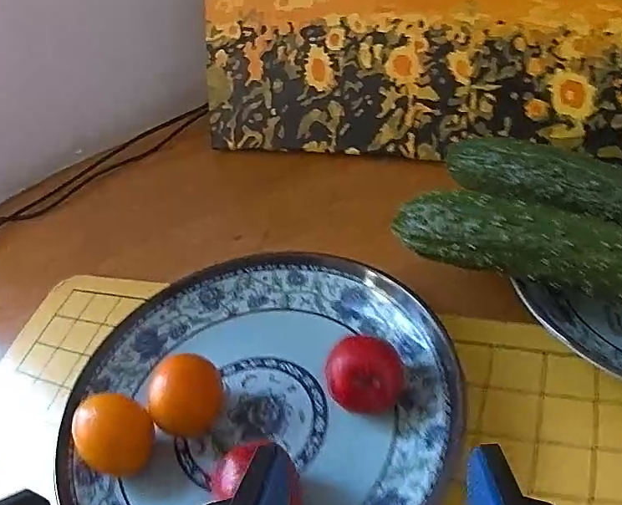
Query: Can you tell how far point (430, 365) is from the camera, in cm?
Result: 19 cm
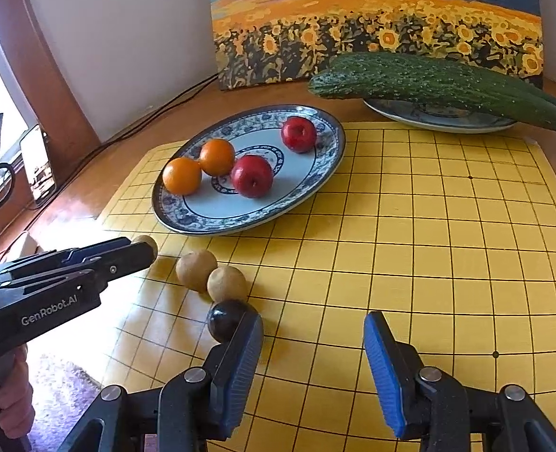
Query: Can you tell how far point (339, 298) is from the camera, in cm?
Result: 15 cm
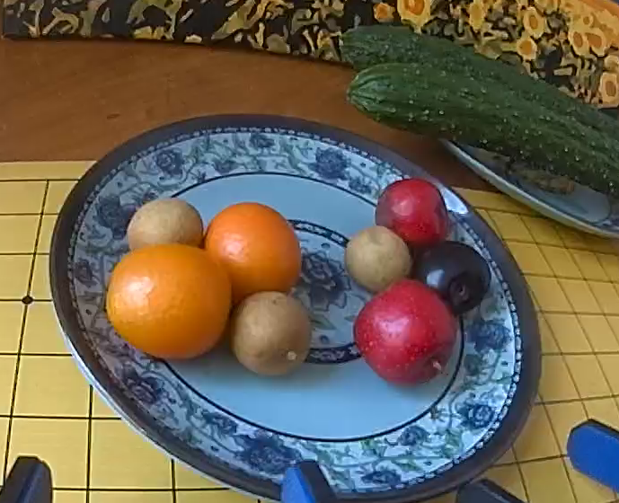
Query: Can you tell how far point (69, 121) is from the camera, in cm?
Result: 25 cm
